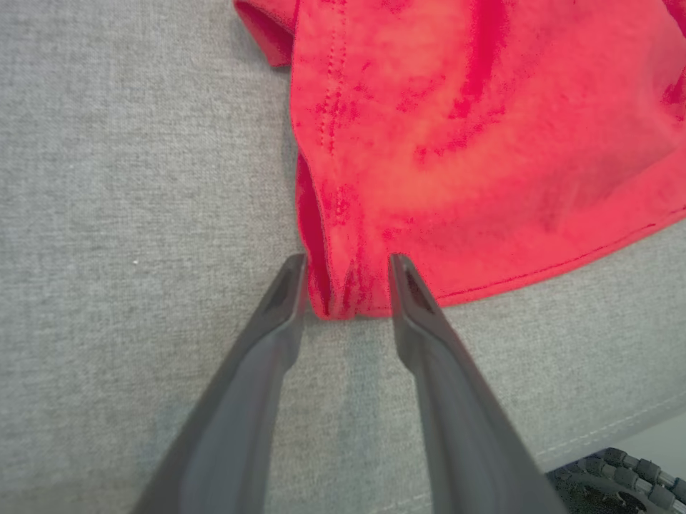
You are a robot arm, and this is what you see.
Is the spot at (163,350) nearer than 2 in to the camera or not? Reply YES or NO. NO
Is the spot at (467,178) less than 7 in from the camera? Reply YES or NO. YES
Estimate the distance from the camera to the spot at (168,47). ~4.7 in
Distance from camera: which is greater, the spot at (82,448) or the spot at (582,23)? The spot at (582,23)
